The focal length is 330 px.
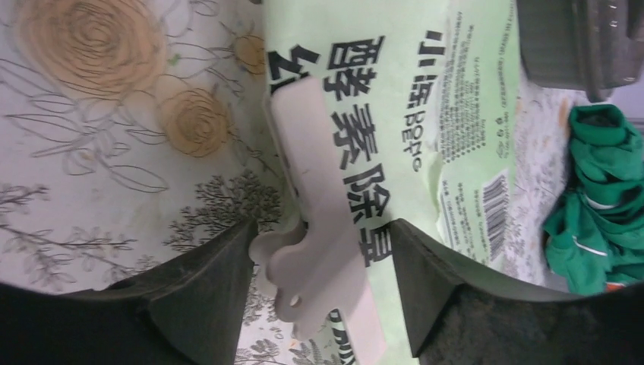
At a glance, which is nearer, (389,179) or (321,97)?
(321,97)

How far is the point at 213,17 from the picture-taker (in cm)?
12.9

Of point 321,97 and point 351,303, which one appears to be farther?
point 351,303

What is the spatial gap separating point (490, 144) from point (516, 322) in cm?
18.1

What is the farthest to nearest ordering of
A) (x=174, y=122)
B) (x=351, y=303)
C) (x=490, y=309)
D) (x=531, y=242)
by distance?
(x=531, y=242)
(x=351, y=303)
(x=174, y=122)
(x=490, y=309)

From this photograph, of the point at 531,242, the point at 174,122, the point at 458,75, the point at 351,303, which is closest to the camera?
the point at 174,122

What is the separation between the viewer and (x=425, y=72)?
14.3 centimetres

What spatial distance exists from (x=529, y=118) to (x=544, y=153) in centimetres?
8.6

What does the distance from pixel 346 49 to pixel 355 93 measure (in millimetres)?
16

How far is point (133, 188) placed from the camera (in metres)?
0.121

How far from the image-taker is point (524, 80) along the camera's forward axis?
338 millimetres

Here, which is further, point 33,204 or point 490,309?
point 33,204

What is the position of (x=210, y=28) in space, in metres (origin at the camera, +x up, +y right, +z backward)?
(0.062, -0.045, -0.129)

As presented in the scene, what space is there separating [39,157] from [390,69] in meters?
0.124

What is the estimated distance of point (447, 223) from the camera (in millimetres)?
198

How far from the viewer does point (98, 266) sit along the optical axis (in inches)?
4.62

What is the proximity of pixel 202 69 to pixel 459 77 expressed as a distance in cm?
13.0

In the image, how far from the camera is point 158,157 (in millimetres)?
124

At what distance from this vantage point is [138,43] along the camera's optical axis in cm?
11.4

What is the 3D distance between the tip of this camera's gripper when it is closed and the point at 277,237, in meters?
0.026

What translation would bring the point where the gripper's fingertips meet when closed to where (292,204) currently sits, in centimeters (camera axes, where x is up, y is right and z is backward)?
(0.9, -1.6, -2.0)

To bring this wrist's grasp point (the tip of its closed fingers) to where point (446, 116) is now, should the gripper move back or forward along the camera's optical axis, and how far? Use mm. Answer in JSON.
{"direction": "forward", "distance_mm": 29}

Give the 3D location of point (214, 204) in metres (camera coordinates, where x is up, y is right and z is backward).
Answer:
(-0.008, -0.048, -0.142)

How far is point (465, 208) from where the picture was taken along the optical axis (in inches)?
8.17

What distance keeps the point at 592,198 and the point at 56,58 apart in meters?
0.619

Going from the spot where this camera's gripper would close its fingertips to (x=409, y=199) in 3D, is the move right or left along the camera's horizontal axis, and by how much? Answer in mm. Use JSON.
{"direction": "right", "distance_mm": 41}

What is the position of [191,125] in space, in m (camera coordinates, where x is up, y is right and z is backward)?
(0.024, -0.053, -0.130)
